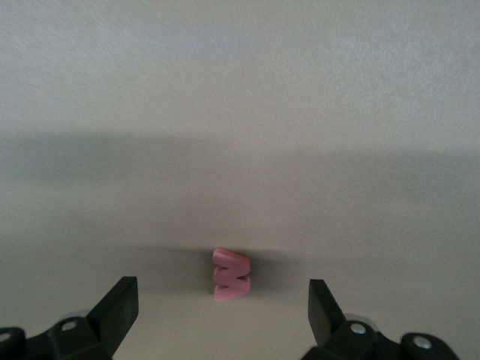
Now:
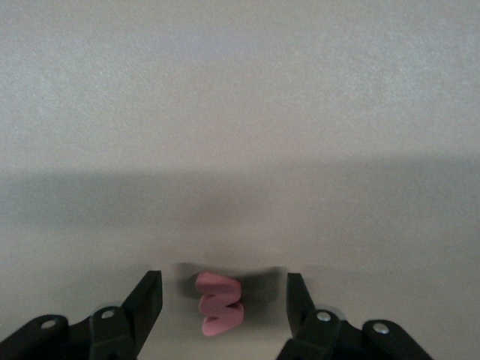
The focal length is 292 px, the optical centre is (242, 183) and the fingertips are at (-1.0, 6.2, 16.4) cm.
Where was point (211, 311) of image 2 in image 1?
[223, 281]
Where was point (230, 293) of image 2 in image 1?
[240, 267]
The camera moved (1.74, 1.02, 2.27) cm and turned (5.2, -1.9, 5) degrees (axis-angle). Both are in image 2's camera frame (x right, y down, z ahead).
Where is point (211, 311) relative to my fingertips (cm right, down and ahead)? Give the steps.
Same point in image 1: (223, 281)
Lens distortion: small
Corrected for the turn = (223, 281) rotated by (-5.2, 1.9, -5) degrees = (242, 312)
Disparity in x = 242 - 211 = 31 px
Pixels from centre = 242 - 242 = 0 px
Depth = (focal length * move right - pixels from centre * move ahead) / disparity = (292 * 1.74 - 0 * 2.27) / 31 = (508.08 - 0) / 31 = 508.08 / 31 = 16.4 cm
Right of the camera = (x - centre x) * depth / focal length = (211 - 242) * 16.4 / 292 = -1.7 cm
Down from the camera = (y - centre y) * depth / focal length = (311 - 183) * 16.4 / 292 = 7.2 cm
From the fingertips = (right, down, depth) - fingertips = (-1.7, 7.2, 16.4) - (-1.0, 6.2, 16.4) = (-0.7, 1.0, 0.0) cm
Is that point where the fingertips would close? maybe
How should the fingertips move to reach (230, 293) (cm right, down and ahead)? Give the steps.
Same point in image 1: (240, 267)
Lens distortion: small
Corrected for the turn = (240, 267) rotated by (-5.2, 1.9, -5) degrees = (259, 296)
Disparity in x = 259 - 230 = 29 px
Pixels from centre = 259 - 242 = 17 px
Depth = (focal length * move right - pixels from centre * move ahead) / disparity = (292 * 1.74 - 17 * 2.27) / 29 = (508.08 - 38.59) / 29 = 469.49 / 29 = 16.2 cm
Right of the camera = (x - centre x) * depth / focal length = (230 - 242) * 16.2 / 292 = -0.7 cm
Down from the camera = (y - centre y) * depth / focal length = (293 - 183) * 16.2 / 292 = 6.1 cm
From the fingertips = (right, down, depth) - fingertips = (-0.7, 6.1, 16.2) - (-1.0, 6.2, 16.4) = (0.3, -0.1, -0.2) cm
Is that point where the fingertips would close? yes
